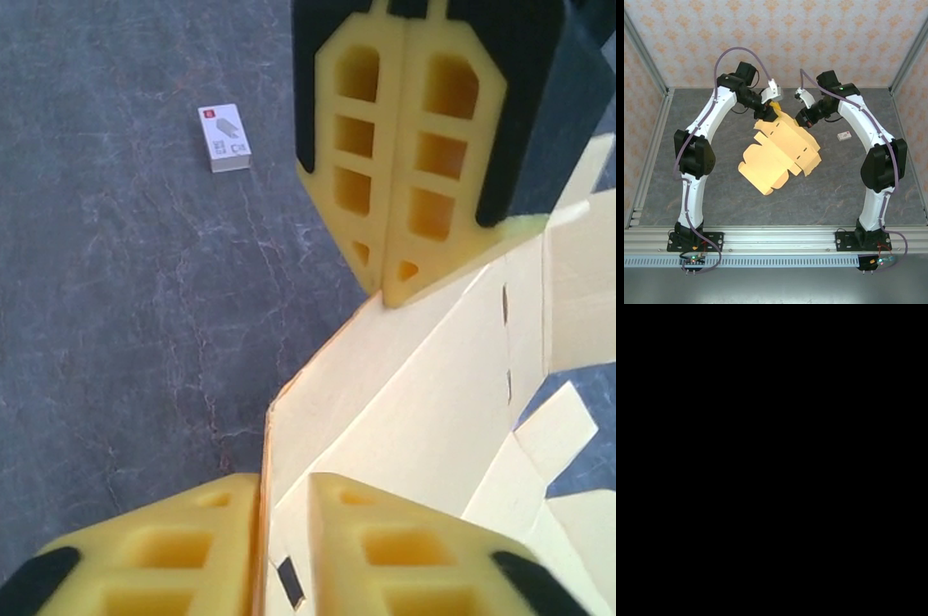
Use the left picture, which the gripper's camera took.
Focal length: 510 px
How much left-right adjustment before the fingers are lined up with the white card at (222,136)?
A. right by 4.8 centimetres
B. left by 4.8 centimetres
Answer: B
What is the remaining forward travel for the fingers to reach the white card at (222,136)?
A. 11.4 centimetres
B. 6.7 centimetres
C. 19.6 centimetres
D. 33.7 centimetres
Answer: D
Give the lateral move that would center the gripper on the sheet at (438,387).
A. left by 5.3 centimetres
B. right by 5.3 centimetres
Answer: B
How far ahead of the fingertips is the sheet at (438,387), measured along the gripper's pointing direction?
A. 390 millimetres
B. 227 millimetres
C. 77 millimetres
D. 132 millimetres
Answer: C
